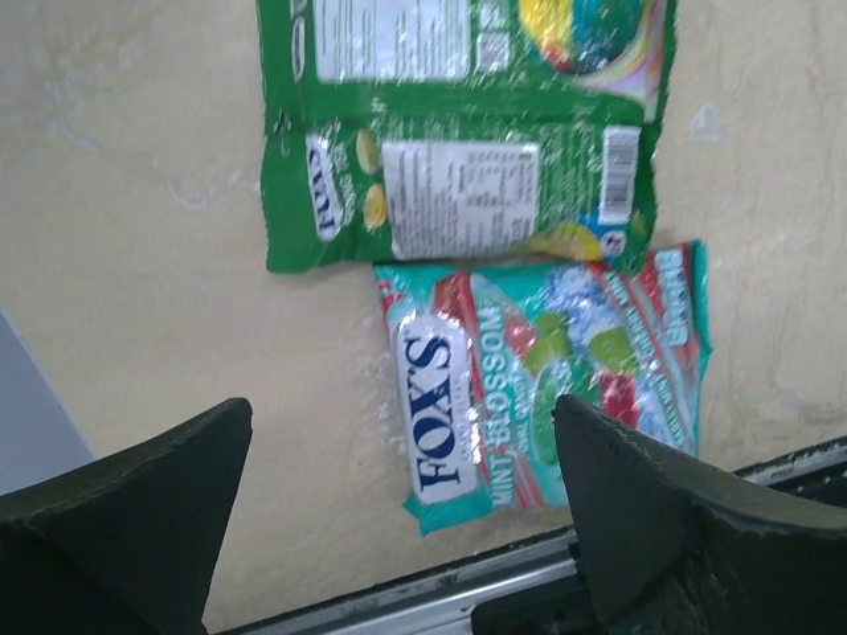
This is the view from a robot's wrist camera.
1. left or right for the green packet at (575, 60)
right
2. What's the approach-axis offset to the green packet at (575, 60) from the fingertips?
around 11.8cm
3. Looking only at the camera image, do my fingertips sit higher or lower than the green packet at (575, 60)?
lower
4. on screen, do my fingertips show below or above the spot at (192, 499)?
above
